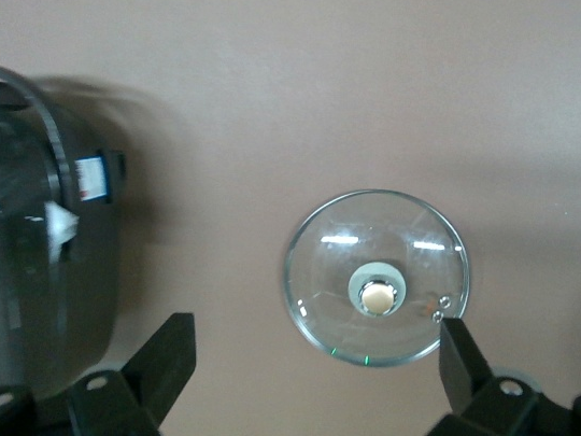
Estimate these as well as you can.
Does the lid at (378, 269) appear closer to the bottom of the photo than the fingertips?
no

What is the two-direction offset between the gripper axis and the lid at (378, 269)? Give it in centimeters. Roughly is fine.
right 5 cm; down 8 cm

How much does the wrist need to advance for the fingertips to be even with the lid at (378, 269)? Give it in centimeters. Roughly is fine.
34 cm

